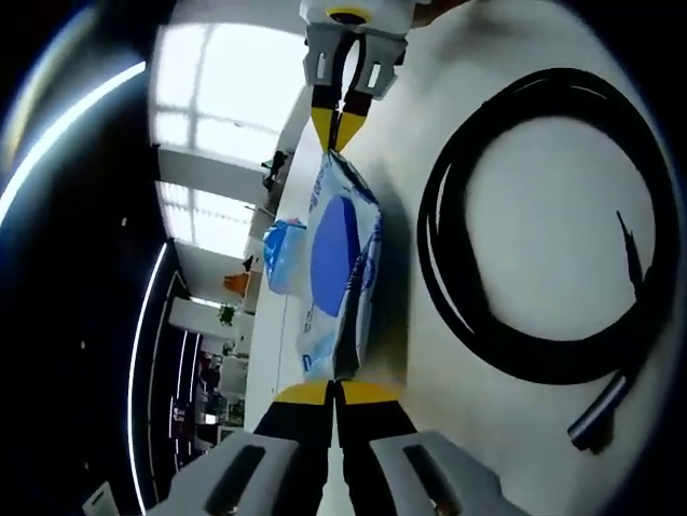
depth to the spot at pixel (x=356, y=288): 13.4 centimetres
depth to the blue-and-white wipes packet located at (x=342, y=274): 16.6 centimetres
depth to the white table located at (x=517, y=269): 7.3 centimetres
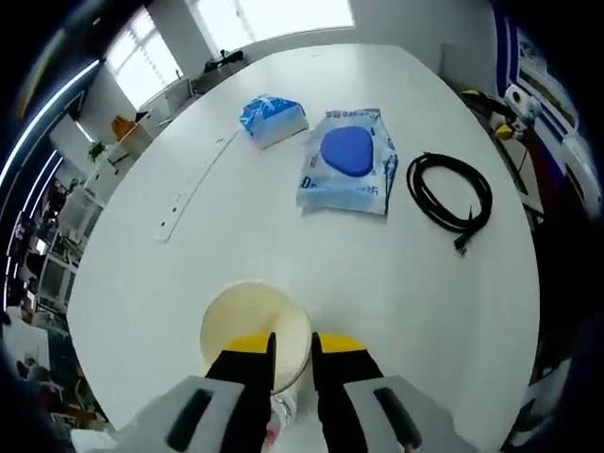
depth to the spot at pixel (x=323, y=105): 37.9 centimetres
depth to the blue lid located at (x=347, y=170): 24.0 centimetres
depth to the white table located at (x=311, y=269): 20.5 centimetres
